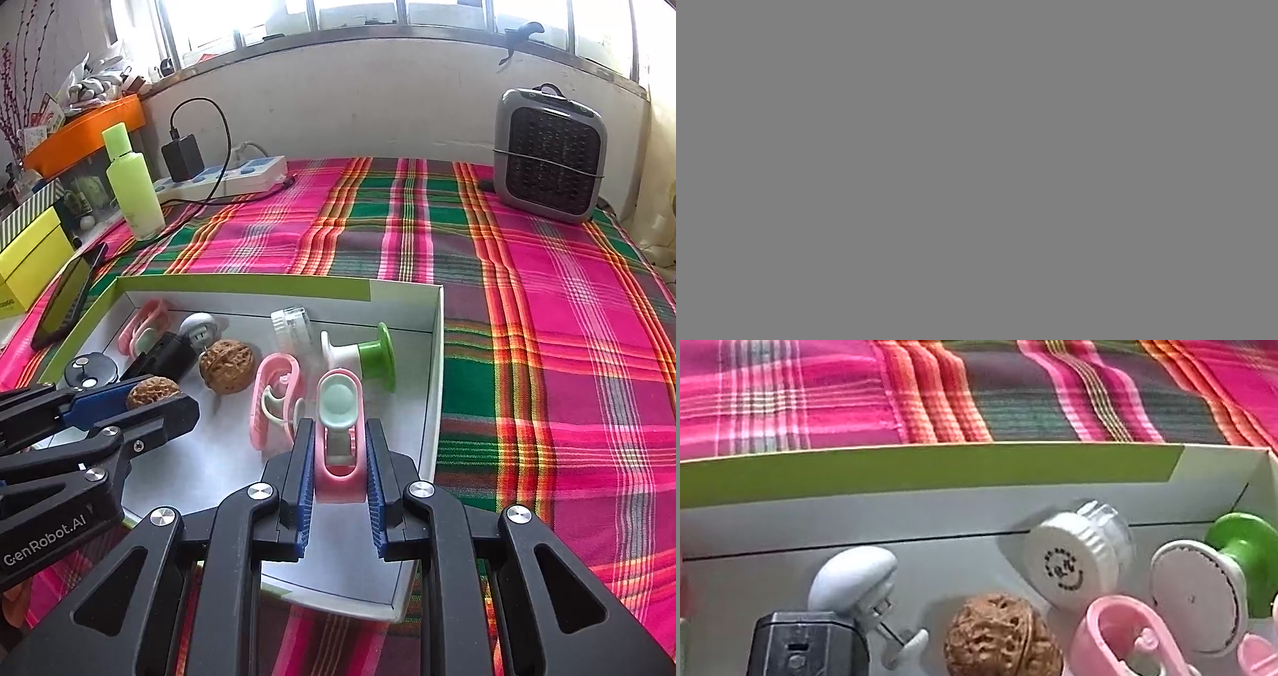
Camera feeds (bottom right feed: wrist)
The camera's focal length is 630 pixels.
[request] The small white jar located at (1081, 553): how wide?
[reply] 3.2cm
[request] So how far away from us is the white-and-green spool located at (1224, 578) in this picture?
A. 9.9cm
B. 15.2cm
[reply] B
